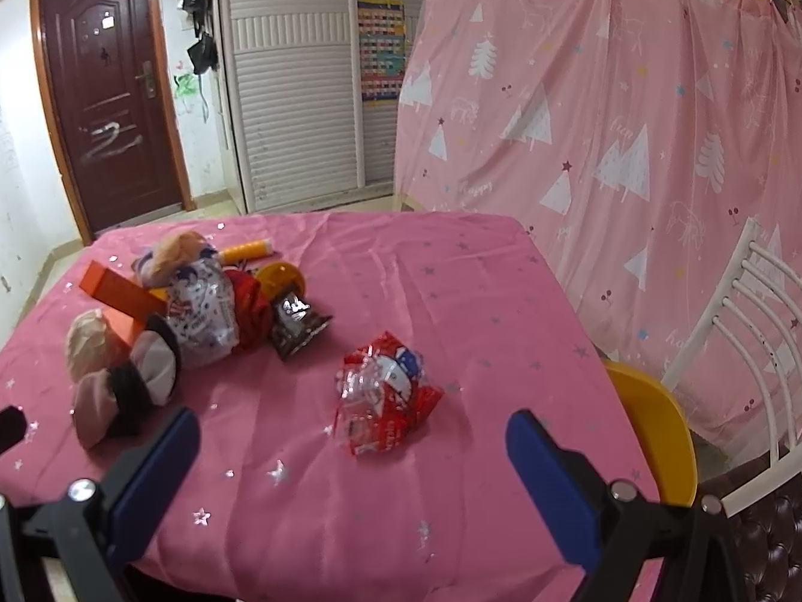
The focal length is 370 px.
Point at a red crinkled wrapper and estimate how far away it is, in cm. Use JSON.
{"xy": [385, 394], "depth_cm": 20.2}
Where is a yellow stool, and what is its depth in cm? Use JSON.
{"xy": [654, 433], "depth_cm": 33.9}
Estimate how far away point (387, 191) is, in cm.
239.5
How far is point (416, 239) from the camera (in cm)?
38.8
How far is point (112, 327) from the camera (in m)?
0.256
